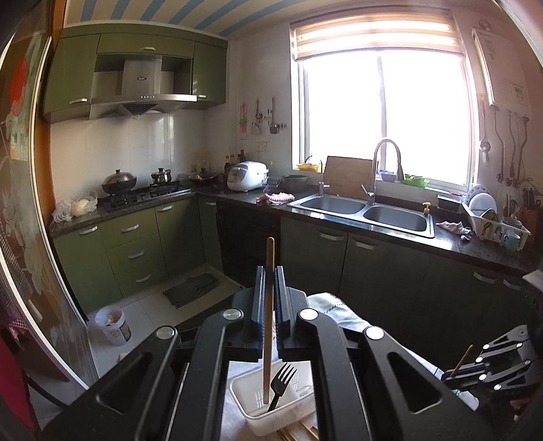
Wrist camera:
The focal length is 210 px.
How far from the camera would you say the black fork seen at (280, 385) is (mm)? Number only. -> 212
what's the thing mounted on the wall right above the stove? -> that's a metal range hood.
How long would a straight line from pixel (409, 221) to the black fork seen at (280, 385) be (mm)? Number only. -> 1124
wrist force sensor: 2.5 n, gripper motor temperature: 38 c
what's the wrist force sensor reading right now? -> the wrist force sensor reads 2.5 n.
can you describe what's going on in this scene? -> it's a kitchen with green and dark cabinets, a stove under a range hood, and a double sink below a bright window. in the foreground there's a white container with utensils in it, with dark gripper fingers reaching in from the bottom. part of a black robotic hand shows at the right edge.
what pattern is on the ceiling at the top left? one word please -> stripes
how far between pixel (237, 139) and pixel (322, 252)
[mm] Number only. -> 1477
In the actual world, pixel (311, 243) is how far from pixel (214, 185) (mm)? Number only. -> 1091
